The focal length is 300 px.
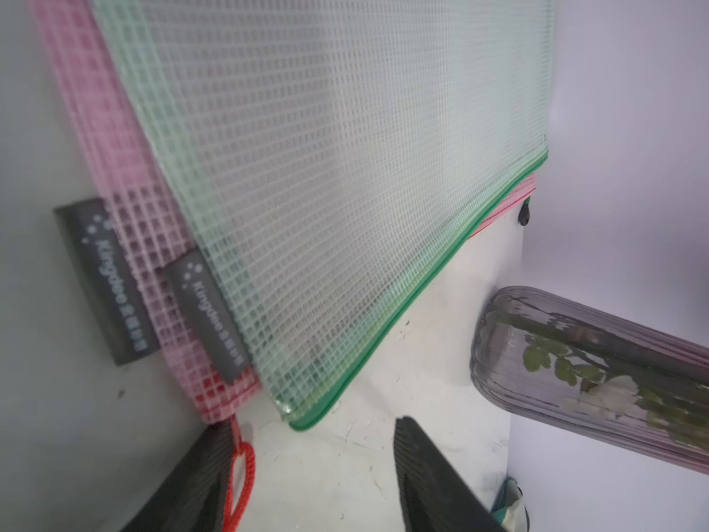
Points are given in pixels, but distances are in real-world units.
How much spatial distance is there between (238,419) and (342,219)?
72 millimetres

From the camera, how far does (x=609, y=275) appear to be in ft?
1.09

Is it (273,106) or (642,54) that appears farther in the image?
(642,54)

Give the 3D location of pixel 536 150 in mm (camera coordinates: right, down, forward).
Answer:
(164, -98, 296)

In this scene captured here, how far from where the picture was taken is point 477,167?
20.0cm

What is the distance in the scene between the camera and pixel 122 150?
0.183 feet

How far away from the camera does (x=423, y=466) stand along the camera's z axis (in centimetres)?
7.6

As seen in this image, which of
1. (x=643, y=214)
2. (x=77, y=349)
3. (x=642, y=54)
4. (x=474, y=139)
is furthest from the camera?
(x=643, y=214)

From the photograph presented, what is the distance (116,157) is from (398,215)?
10.5 cm

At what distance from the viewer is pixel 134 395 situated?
0.232ft

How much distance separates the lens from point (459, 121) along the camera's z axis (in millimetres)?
171

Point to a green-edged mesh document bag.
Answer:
(336, 183)

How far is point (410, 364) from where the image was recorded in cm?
18.7

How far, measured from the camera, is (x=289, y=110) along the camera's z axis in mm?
84

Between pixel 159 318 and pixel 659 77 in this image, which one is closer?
pixel 159 318

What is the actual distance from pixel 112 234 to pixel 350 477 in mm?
154

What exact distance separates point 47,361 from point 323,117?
0.09m

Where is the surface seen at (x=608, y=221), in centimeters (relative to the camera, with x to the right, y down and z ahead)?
(23.8, -3.9, 31.7)
